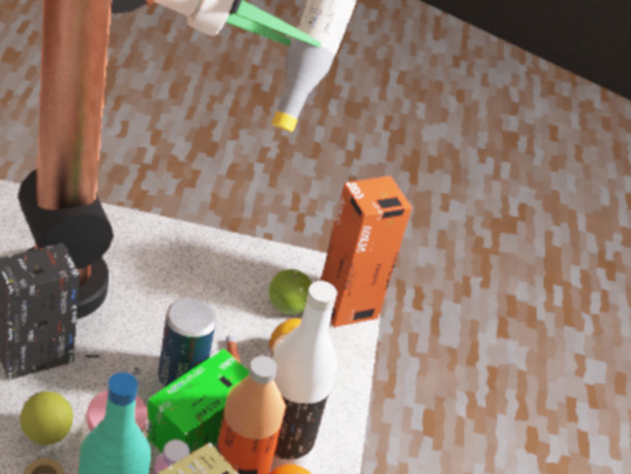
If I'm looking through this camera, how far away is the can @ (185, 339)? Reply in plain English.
1.53 metres, roughly.
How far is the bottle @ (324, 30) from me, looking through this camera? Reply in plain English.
Looks like 1.57 metres.
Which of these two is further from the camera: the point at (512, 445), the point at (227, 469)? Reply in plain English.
The more distant is the point at (512, 445).
